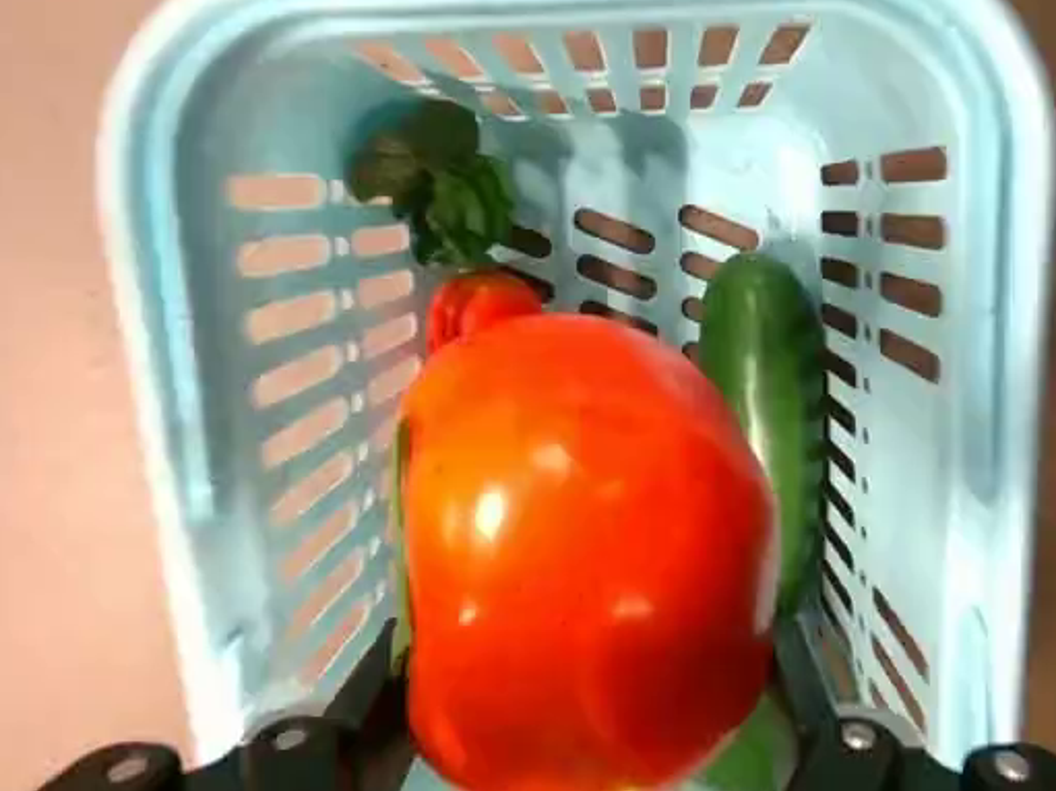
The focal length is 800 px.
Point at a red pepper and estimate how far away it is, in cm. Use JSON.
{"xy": [472, 300], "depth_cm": 28.5}
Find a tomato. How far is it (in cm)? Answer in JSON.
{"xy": [592, 535], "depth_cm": 11.8}
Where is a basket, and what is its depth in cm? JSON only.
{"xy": [809, 87], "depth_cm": 24.5}
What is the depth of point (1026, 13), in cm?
29.8
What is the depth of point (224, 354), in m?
0.187
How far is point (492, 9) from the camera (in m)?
0.166
